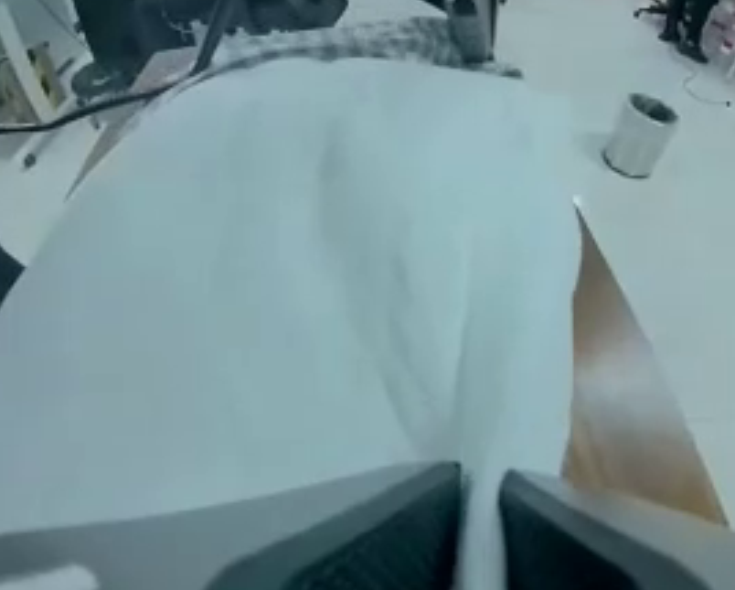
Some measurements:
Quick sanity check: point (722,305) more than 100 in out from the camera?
no
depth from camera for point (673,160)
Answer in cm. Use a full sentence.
Point (673,160) appears at a camera distance of 157.6 cm.
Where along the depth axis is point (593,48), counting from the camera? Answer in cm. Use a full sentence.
From the lens, point (593,48) is about 224.2 cm away.
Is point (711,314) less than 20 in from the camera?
no
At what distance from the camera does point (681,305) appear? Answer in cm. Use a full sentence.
The camera sees point (681,305) at a depth of 114.0 cm.
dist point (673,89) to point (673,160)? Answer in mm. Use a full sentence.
The straight-line distance between point (673,89) and point (673,160) is 887 mm.
